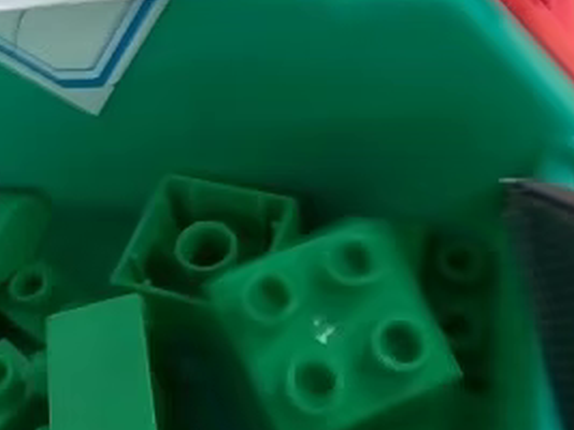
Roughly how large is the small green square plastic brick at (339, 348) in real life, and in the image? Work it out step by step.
Actual span: about 3.6 cm
Endpoints: (289, 247), (375, 418)
Span in the image = sqrt((375 - 289)^2 + (418 - 247)^2) = 191 px
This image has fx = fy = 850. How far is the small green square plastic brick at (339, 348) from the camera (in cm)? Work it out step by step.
Depth = focal length * actual span / span in the image = 850 * 3.6 / 191 = 16.0 cm
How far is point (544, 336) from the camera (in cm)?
9.2
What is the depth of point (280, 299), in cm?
15.7
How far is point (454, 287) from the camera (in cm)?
16.5
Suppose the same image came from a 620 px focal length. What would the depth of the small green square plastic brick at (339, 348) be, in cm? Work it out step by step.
Depth = focal length * actual span / span in the image = 620 * 3.6 / 191 = 11.7 cm
